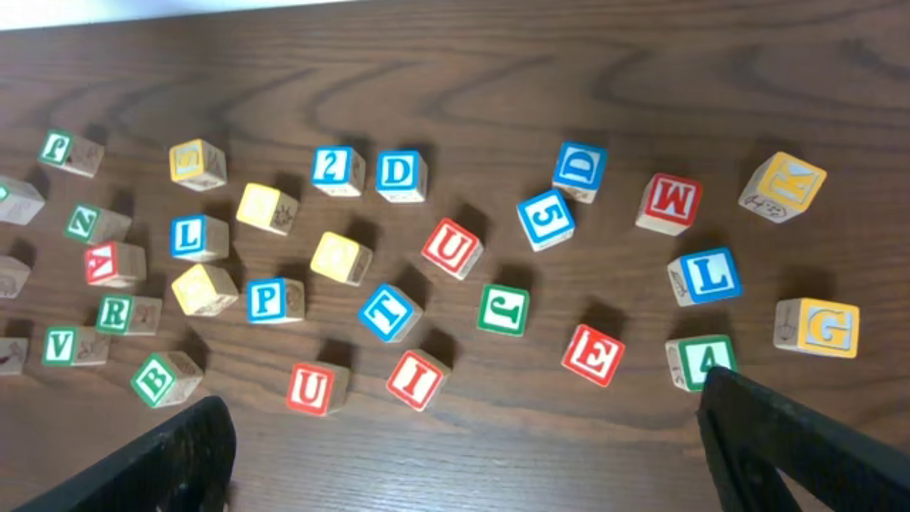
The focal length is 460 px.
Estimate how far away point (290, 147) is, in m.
0.39
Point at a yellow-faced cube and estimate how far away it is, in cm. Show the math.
Position in the image: (343, 258)
Edges: (316, 249), (366, 269)
Size in the image = sqrt((366 - 316)**2 + (269 - 249)**2) = 54 px
Physical size ~ 3.9 cm
Distance from the camera = focal length * physical size / size in the image = 460 * 3.9 / 54 = 33.2 cm
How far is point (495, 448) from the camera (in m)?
0.32
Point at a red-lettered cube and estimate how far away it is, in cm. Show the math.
Position in the image: (595, 350)
Edges: (570, 344), (616, 367)
Size in the image = sqrt((616 - 570)**2 + (367 - 344)**2) = 51 px
Physical size ~ 3.1 cm
Distance from the camera = focal length * physical size / size in the image = 460 * 3.1 / 51 = 28.0 cm
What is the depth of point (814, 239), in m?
0.30
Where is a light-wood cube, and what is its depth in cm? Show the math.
Position in the image: (204, 289)
Edges: (192, 266), (217, 314)
Size in the image = sqrt((217 - 192)**2 + (314 - 266)**2) = 54 px
Physical size ~ 4.3 cm
Distance from the camera = focal length * physical size / size in the image = 460 * 4.3 / 54 = 36.6 cm
